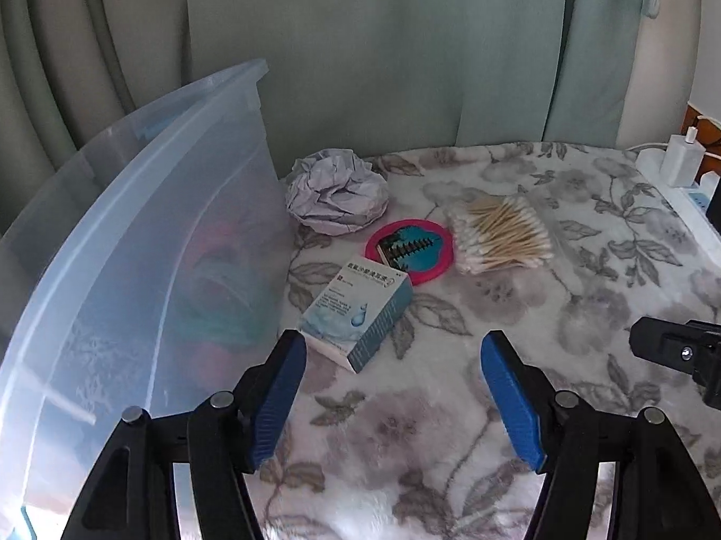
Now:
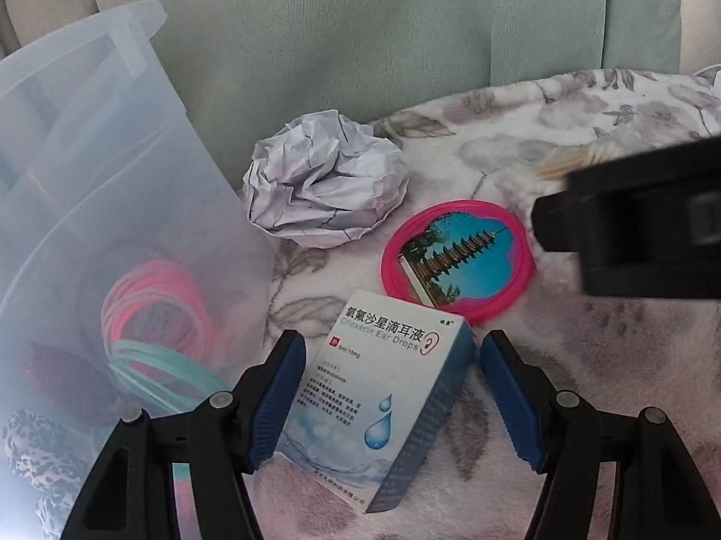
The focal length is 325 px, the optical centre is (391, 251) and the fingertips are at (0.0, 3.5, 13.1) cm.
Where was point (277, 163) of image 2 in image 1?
[316, 178]
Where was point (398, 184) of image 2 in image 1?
[382, 203]
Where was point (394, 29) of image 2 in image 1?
[397, 96]
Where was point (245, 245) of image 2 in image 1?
[277, 225]
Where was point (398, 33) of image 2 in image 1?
[399, 99]
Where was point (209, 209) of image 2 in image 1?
[262, 198]
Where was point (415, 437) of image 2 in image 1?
[376, 325]
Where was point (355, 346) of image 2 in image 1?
[350, 280]
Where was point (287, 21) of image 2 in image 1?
[328, 79]
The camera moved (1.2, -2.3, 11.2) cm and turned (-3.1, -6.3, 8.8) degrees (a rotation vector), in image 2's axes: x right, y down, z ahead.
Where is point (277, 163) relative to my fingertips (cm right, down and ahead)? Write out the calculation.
Match in image 1: (316, 178)
Lens distortion: small
With the camera's turn undone = (316, 178) rotated by (3.1, 6.3, -8.8) degrees = (341, 171)
Disparity in x = 341 - 277 = 64 px
Pixels from centre = 341 - 391 = -50 px
Depth = (focal length · move right - pixels from centre · move ahead) / disparity = (325 · 1.2 - (-50) · 11.2) / 64 = (390 - (-560)) / 64 = 950 / 64 = 14.8 cm
Right of the camera ≈ -5.6 cm
Down from the camera ≈ -4.3 cm
From the fingertips = (right, down, depth) - fingertips = (-5.6, -4.3, 14.8) - (0.0, 3.5, 13.1) = (-5.6, -7.8, 1.7) cm
Is that point where the fingertips would close? no
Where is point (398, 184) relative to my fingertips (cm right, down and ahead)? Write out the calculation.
Match in image 1: (382, 203)
Lens distortion: small
With the camera's turn undone = (382, 203) rotated by (3.1, 6.3, -8.8) degrees = (409, 184)
Disparity in x = 409 - 398 = 11 px
Pixels from centre = 409 - 391 = 18 px
Depth = (focal length · move right - pixels from centre · move ahead) / disparity = (325 · 1.2 - 18 · 11.2) / 11 = (390 - 201.6) / 11 = 188.4 / 11 = 17.1 cm
Right of the camera = (x - centre x) · depth / focal length = (398 - 391) · 17.1 / 325 = 0.4 cm
Down from the camera = (y - centre y) · depth / focal length = (184 - 251) · 17.1 / 325 = -3.5 cm
From the fingertips = (right, down, depth) - fingertips = (0.4, -3.5, 17.1) - (0.0, 3.5, 13.1) = (0.4, -7.0, 4.0) cm
Is that point where the fingertips would close? no
